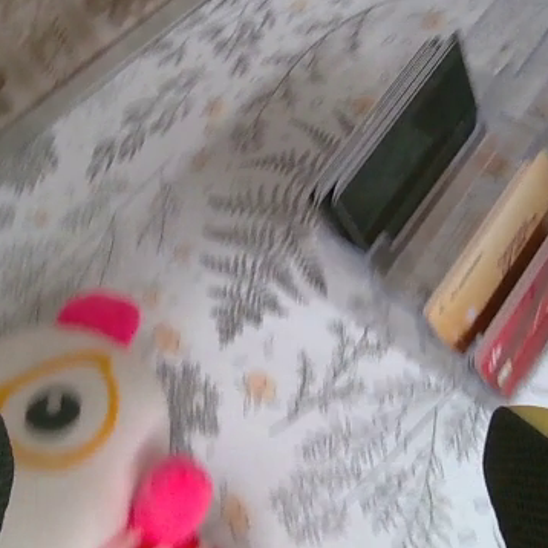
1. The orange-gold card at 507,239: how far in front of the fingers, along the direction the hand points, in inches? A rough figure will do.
6in
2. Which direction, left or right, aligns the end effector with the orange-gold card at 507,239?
Right
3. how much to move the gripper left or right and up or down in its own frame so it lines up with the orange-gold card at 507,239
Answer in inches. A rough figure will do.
Right by 5in, down by 2in
